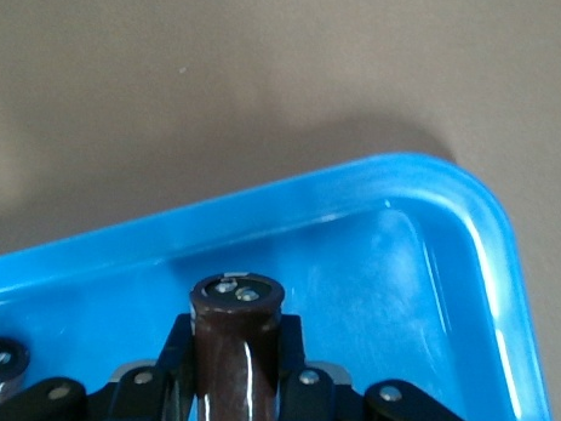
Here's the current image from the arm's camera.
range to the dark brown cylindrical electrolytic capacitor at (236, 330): 14 centimetres
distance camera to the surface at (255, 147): 18 centimetres
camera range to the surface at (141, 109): 18 centimetres
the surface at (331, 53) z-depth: 16 centimetres
